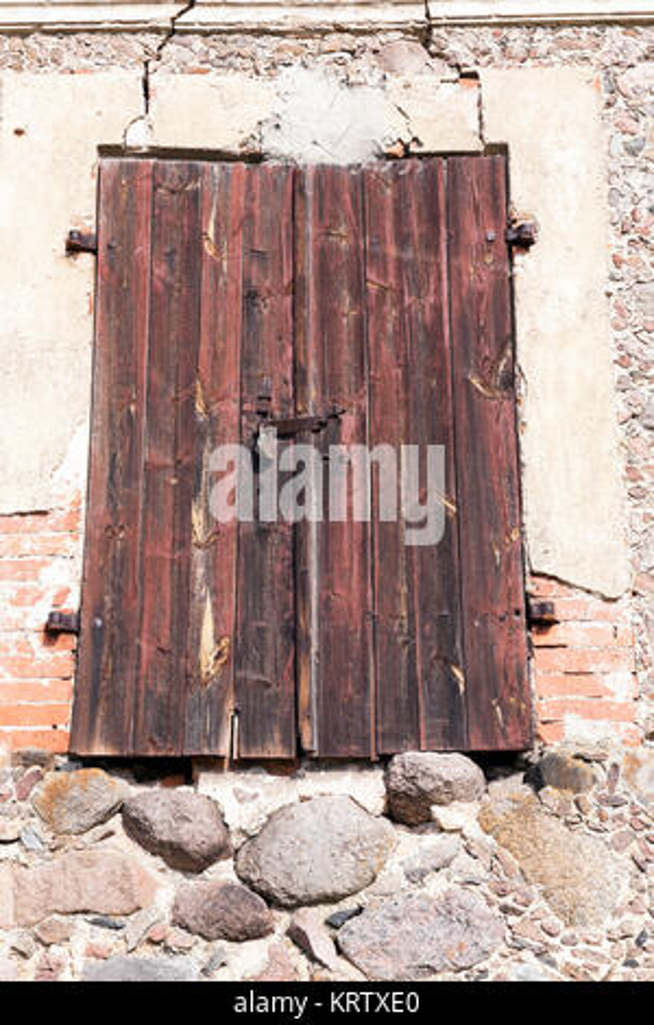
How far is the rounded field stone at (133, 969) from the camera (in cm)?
343.9
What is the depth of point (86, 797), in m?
3.709
